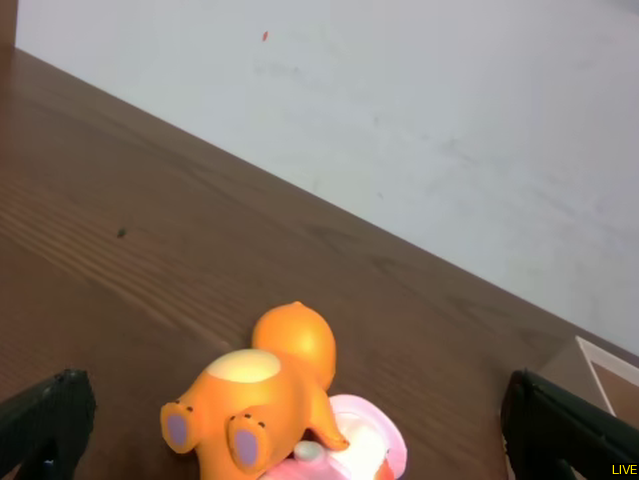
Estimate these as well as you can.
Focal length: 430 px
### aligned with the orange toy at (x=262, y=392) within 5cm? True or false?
False

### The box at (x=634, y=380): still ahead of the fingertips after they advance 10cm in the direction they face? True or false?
True

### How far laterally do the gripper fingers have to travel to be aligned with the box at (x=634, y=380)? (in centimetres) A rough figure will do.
26 to the right

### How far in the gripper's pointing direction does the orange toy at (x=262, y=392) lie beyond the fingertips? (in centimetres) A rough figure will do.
9

